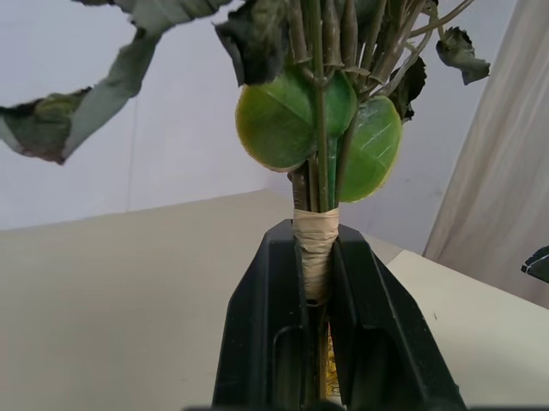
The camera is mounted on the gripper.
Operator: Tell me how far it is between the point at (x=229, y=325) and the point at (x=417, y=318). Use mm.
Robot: 35 mm or so.
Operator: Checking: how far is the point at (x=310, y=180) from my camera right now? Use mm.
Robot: 76 mm, roughly.
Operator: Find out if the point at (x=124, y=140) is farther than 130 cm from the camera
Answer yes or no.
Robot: No
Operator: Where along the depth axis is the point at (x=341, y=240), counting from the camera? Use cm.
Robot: Approximately 8.1 cm.
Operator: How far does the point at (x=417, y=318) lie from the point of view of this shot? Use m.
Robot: Somewhere near 0.063 m.
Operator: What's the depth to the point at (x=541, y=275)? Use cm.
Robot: Roughly 20.9 cm.
